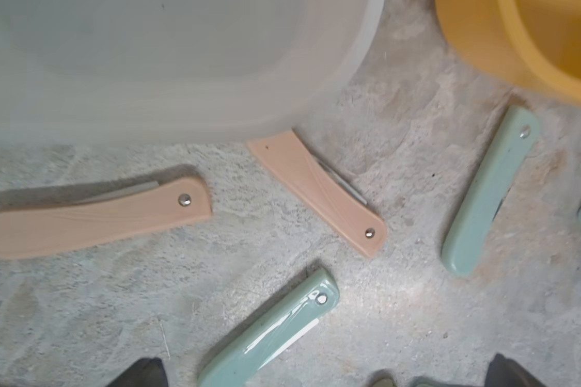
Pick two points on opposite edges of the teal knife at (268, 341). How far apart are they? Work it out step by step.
Real size ≈ 2.2 cm
Opposite edges: (253, 324), (279, 354)
Size in pixels = √((279 - 253)² + (354 - 324)²) = 40 px
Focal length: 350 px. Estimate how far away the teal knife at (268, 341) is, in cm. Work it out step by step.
Distance = focal length · real size / size in pixels = 350 · 2.2 / 40 = 19.3 cm
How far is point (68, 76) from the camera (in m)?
0.149
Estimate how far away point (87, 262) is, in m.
0.173
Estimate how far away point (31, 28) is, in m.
0.143
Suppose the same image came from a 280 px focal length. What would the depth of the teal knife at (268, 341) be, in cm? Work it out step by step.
Distance = focal length · real size / size in pixels = 280 · 2.2 / 40 = 15.4 cm
